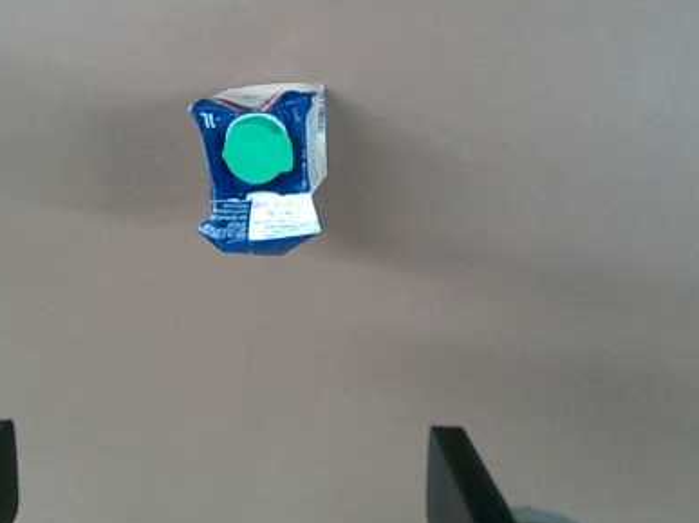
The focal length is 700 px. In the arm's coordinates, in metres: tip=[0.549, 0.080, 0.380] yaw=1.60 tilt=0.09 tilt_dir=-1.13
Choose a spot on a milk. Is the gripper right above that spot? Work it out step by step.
Milk: pixel (262, 168)
Spot straight below the gripper: (282, 249)
Gap right in the picture: about -0.008 m
Gap up in the picture: about 0.041 m
Picture right, in the arm's axes = (cos(yaw), sin(yaw)) = (cos(1.60), sin(1.60)) = (-0.029, 1.000)
Picture up, in the arm's axes = (-sin(yaw), cos(yaw)) = (-1.000, -0.029)
Move = gap right * picture right + gap up * picture up = -0.008 * (-0.029, 1.000) + 0.041 * (-1.000, -0.029) = (-0.041, -0.009) m
New position = tip + move = (0.549, 0.080) + (-0.041, -0.009) = (0.508, 0.071) m
Length of the move = sqrt((-0.041)^2 + (-0.009)^2) = 0.042 m
Lined up (within 0.02 m)? 0.042 >= 0.02, so no
